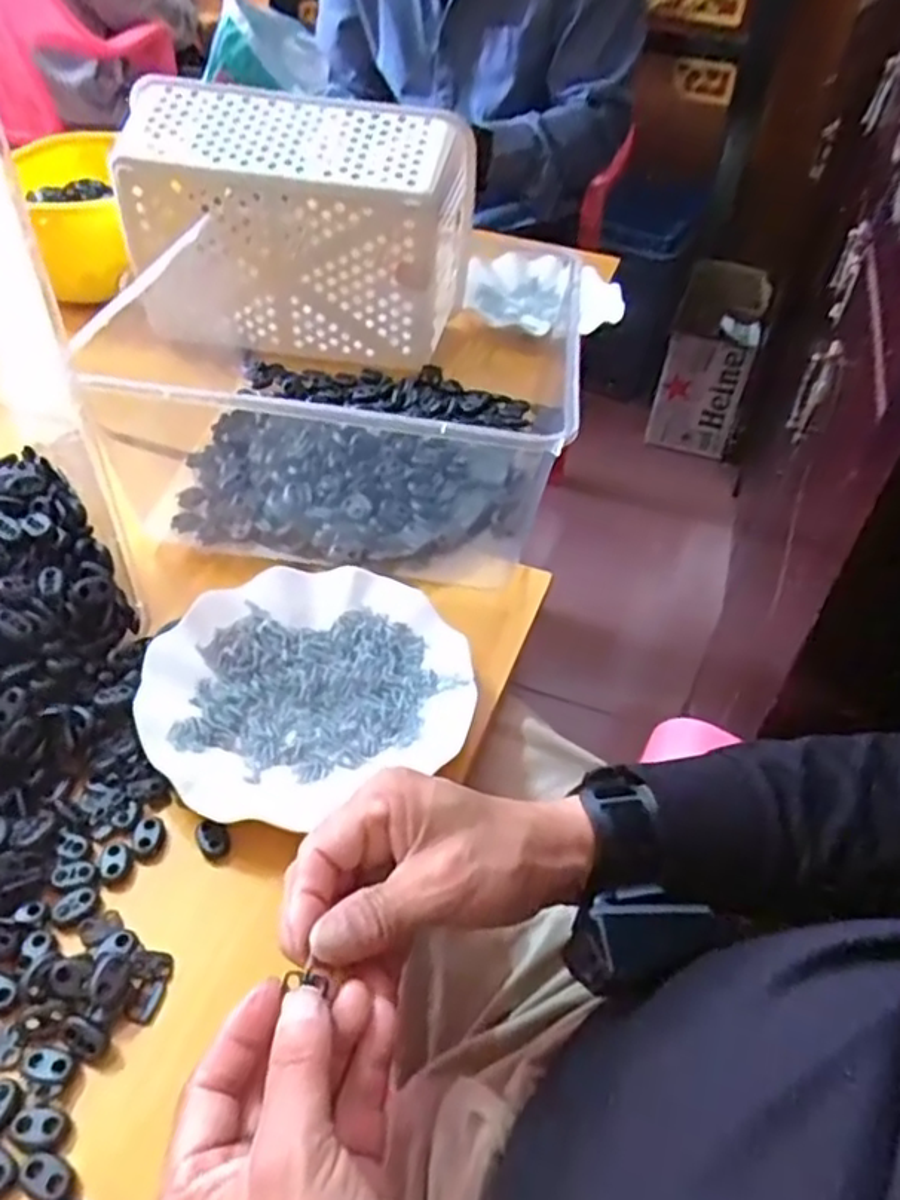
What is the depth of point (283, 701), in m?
0.47
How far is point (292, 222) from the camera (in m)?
0.68
